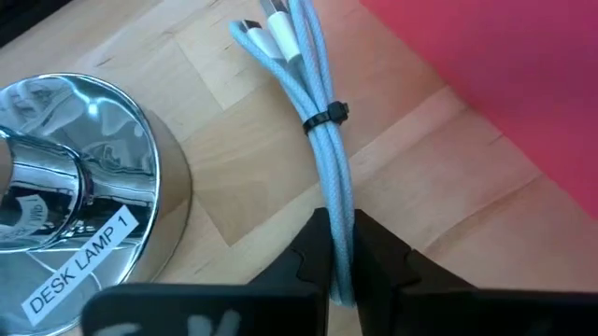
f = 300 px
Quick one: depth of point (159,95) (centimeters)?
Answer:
12.6 centimeters
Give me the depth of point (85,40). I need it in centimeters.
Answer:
13.5 centimeters
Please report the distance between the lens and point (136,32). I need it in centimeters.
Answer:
13.3 centimeters
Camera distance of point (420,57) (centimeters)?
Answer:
11.7 centimeters
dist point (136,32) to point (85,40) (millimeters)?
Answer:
24 millimeters
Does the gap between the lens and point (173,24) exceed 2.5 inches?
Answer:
Yes
